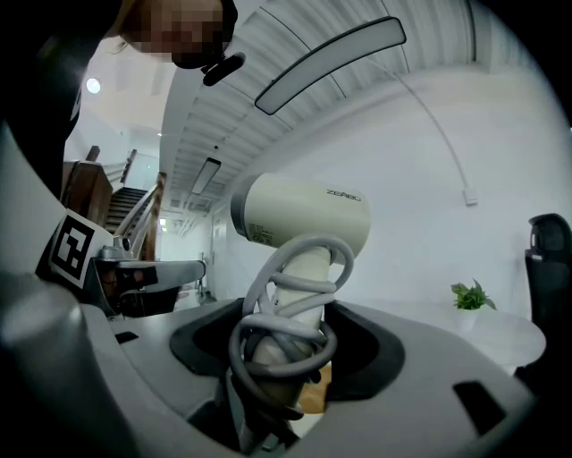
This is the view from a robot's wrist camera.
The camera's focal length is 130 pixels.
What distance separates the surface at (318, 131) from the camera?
1.21 m

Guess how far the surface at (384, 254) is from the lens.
0.73 m

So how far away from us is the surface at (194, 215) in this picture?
3.56 m

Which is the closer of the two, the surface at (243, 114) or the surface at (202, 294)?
the surface at (243, 114)

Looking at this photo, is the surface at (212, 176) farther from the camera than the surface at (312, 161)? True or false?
true

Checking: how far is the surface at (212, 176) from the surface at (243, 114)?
1.03 m

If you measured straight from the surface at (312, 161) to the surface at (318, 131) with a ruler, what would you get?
0.37 m

